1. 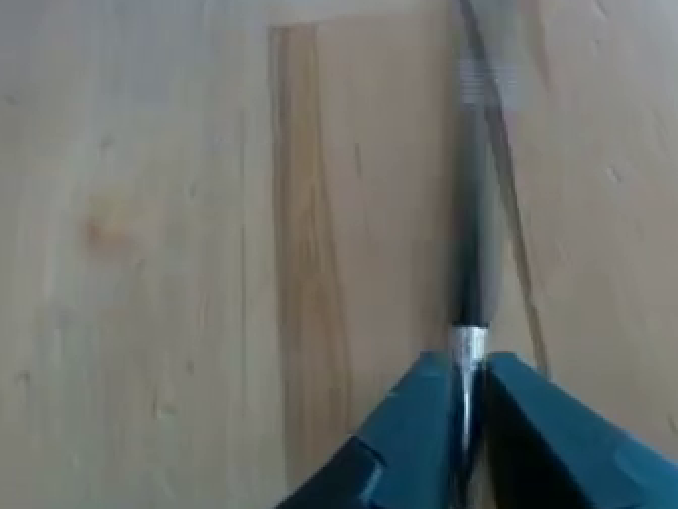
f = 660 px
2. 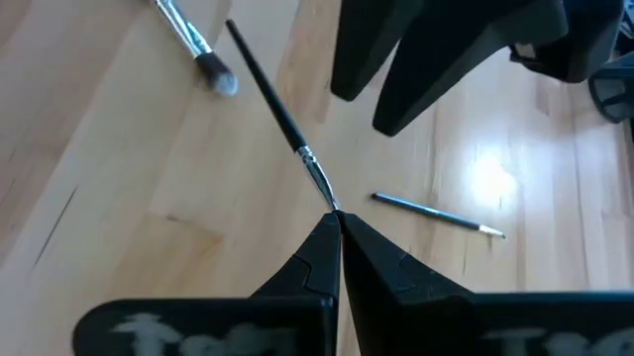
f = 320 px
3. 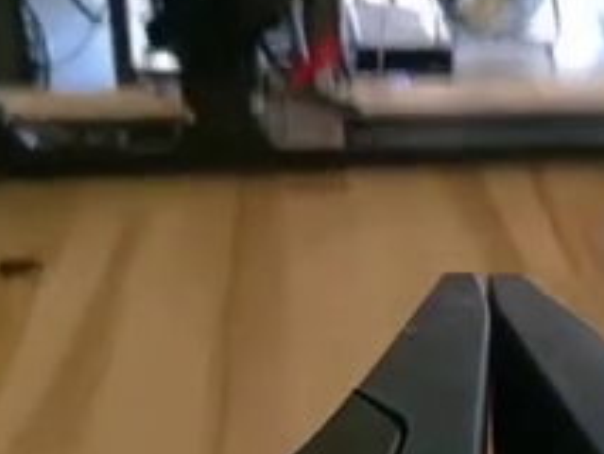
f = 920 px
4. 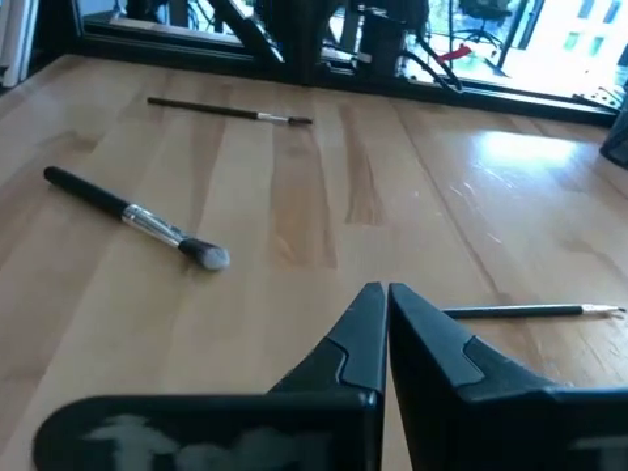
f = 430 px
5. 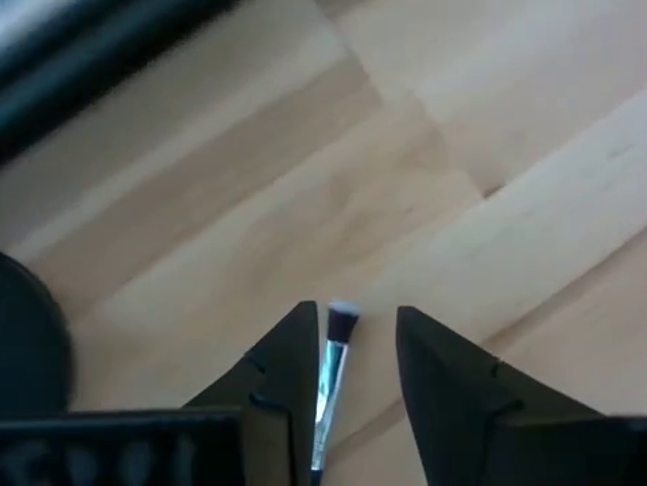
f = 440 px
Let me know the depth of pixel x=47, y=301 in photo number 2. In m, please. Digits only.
0.144
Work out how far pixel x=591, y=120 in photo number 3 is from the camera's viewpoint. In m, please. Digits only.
0.668
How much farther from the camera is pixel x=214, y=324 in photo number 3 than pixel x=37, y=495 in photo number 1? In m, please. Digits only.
0.373
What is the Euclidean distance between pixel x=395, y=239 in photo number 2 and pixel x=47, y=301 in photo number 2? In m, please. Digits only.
0.200
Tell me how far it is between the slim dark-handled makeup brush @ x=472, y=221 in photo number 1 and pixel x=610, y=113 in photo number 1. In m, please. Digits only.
0.035
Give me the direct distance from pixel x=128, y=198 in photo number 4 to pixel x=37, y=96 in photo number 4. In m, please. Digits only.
0.186
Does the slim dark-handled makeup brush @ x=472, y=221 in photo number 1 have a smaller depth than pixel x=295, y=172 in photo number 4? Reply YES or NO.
YES
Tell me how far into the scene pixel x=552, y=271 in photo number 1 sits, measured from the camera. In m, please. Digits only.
0.107
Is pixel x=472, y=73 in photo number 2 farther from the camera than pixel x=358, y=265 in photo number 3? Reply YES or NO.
NO
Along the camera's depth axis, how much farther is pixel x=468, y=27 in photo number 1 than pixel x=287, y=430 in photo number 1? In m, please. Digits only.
0.029
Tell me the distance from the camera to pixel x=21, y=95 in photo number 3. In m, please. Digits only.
0.788
